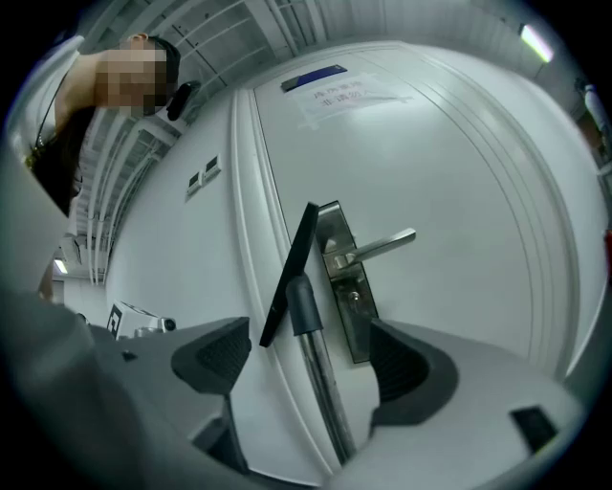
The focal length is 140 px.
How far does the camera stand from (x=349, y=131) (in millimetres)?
309

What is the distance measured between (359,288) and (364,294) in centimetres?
1.5

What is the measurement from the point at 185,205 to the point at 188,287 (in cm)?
32.7

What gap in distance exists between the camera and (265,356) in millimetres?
281

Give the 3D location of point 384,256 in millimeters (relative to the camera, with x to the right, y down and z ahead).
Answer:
(146, 18, 249)

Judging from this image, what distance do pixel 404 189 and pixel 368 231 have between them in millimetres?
121

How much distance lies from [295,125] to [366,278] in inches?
18.44

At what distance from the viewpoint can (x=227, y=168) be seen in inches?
16.26

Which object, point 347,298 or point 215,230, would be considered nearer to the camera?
point 347,298

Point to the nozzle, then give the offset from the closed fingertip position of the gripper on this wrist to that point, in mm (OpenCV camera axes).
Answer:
[288,273], offset (-20, -13, 107)

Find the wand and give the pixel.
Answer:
(320, 373)

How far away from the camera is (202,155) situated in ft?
1.629

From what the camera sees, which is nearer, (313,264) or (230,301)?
(313,264)

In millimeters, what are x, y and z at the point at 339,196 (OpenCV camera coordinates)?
(71, -106, 292)

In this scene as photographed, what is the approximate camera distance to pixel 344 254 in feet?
0.854

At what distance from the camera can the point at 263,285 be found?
0.291 metres

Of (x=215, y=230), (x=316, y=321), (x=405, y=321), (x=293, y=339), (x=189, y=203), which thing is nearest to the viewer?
(x=316, y=321)

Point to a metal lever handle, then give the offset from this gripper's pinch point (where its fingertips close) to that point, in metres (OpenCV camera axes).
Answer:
(368,249), offset (0.097, -0.049, 0.093)

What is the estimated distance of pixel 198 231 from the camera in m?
0.410

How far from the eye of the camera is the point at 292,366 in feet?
0.816
